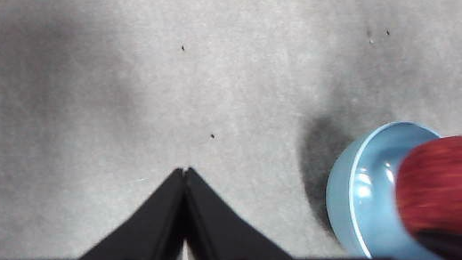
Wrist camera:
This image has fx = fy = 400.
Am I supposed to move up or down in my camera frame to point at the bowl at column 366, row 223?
down
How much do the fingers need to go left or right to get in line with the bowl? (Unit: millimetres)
right: 150
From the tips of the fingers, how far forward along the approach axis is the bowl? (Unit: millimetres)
162
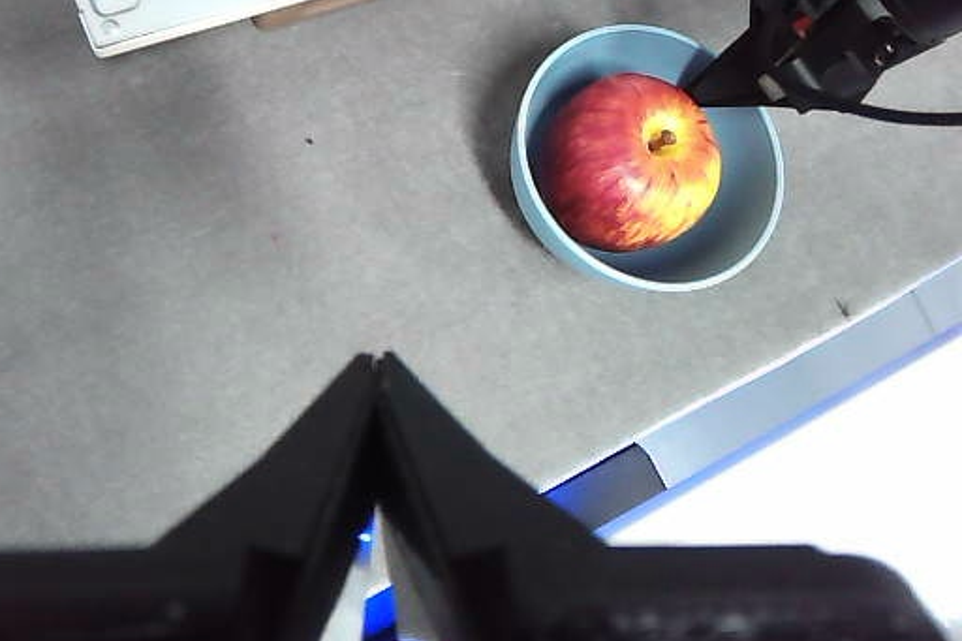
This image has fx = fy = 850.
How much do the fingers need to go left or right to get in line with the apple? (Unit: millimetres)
right: 104
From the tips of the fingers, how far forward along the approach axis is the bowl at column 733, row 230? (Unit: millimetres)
230
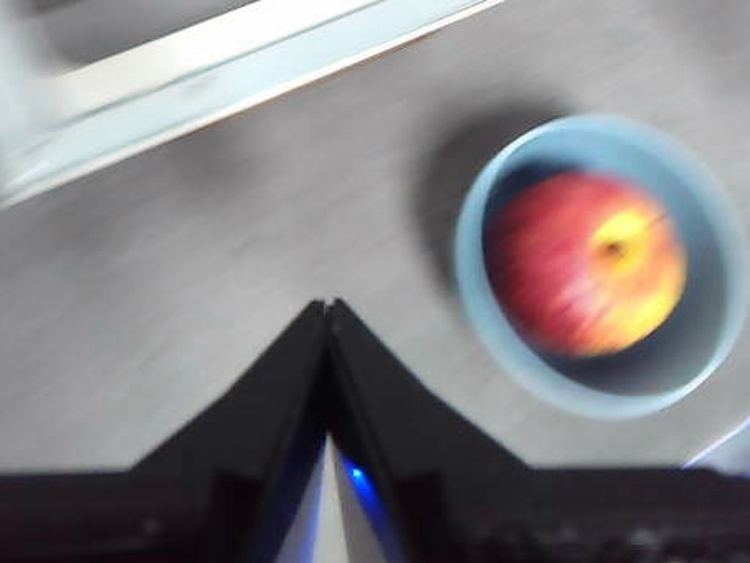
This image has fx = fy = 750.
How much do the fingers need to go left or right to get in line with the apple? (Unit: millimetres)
right: 101
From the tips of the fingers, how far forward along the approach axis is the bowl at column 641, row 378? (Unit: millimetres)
147
